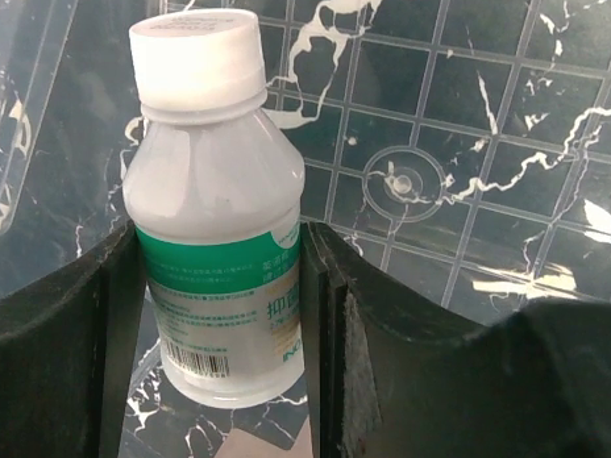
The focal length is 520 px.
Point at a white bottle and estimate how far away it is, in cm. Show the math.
Position in the image: (215, 177)
Opposite edges: (127, 208), (298, 208)
Span in pixels = 298 − 127 = 171 px
Actual span ≈ 4.0 cm
Distance from the camera = focal length × actual span ÷ span in pixels = 520 × 4.0 ÷ 171 = 12.2 cm
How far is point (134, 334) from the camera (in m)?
0.12
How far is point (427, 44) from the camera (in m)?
0.15
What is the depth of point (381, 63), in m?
0.15
